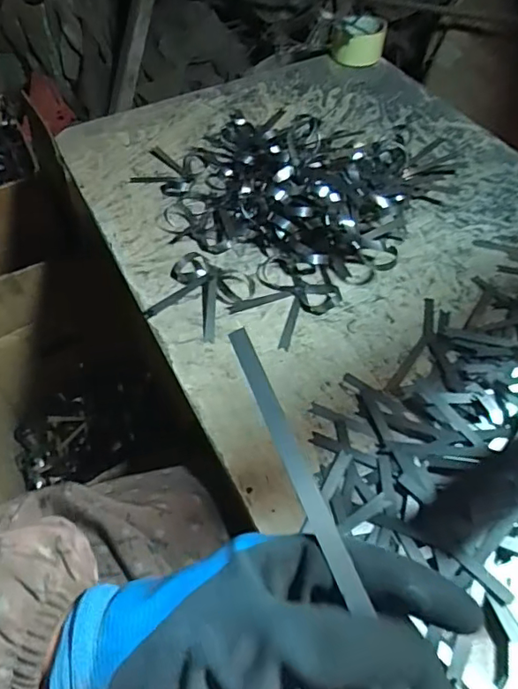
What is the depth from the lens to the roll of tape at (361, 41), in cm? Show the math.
Edges: (331, 40), (385, 40)
Actual size parallel to the image plane ≈ 8.7 cm
Size in the image = 385 - 331 = 54 px
Focal length ≈ 530 px
Distance from the camera = focal length · actual size / size in the image = 530 · 8.7 / 54 = 85.4 cm
